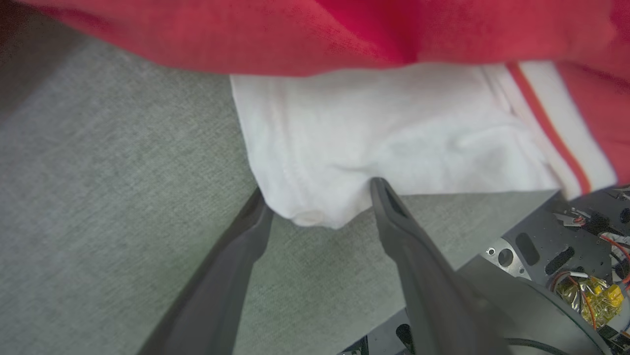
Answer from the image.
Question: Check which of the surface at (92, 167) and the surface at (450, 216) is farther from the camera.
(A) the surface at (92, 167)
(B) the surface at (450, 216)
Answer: (B) the surface at (450, 216)

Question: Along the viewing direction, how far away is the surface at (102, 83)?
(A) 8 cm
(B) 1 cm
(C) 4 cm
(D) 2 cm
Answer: (A) 8 cm

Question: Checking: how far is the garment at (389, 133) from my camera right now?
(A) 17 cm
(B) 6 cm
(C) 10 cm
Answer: (C) 10 cm

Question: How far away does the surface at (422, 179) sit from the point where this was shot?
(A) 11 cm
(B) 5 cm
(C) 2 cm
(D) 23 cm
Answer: (A) 11 cm

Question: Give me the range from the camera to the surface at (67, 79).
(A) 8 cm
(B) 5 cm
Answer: (A) 8 cm

